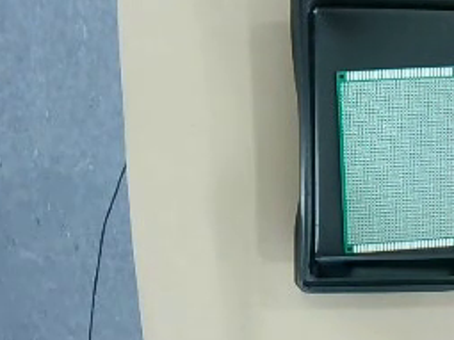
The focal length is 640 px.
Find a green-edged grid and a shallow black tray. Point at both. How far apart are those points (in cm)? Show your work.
Green-edged grid: at (401, 113), depth: about 39.7 cm
Shallow black tray: at (349, 24), depth: about 38.1 cm
Difference in the image plane: about 6.3 cm
Depth difference = 39.7 - 38.1 = 1.6 cm
Distance = sqrt(difference in the image plane^2 + depth difference^2) = sqrt(6.3^2 + 1.6^2) = 6.5 cm
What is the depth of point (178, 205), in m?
0.418
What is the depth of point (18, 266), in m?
1.350
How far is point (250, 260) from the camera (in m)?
0.428
